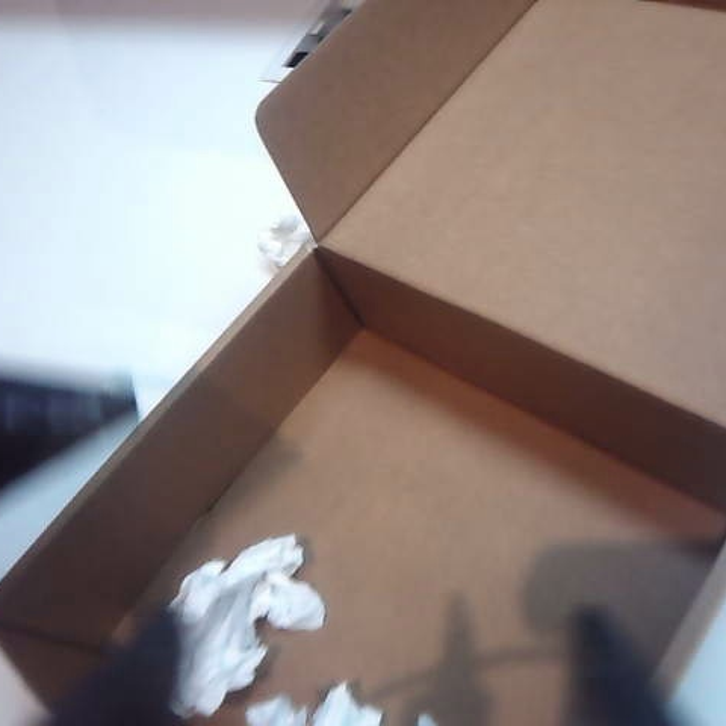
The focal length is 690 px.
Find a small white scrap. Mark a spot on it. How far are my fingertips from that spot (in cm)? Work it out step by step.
Where the fingertips would meet: at (383, 628), depth ≈ 9.6 cm
Small white scrap: at (221, 598), depth ≈ 25.6 cm
Forward = object depth − fingertip depth = 25.6 − 9.6 = 16.0 cm
Right of the fingertips ≈ -7.5 cm
Down from the fingertips ≈ 5.1 cm
Straight-line distance = √(forward² + right² + down²) = √(16.0² + (-7.5)² + 5.1²) = 18.4 cm
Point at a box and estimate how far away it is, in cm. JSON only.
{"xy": [611, 226], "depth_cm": 25.6}
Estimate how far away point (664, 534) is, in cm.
25.1
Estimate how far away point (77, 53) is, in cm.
56.5
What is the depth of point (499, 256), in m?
0.262
